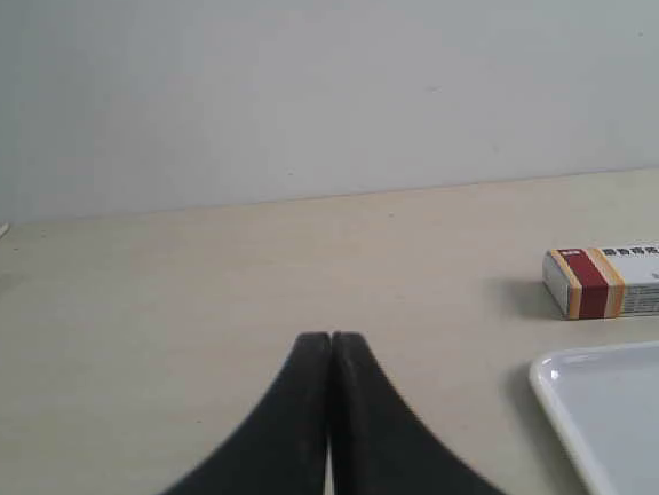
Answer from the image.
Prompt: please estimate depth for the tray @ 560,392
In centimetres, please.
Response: Somewhere near 37.5 cm.

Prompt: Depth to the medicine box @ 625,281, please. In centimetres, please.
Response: The depth is 43.1 cm.

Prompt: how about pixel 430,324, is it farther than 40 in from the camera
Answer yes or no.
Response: no

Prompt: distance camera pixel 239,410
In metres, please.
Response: About 0.388 m.

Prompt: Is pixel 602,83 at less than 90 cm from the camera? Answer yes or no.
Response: yes

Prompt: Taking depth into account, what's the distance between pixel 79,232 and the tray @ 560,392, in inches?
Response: My estimate is 21.2 in.

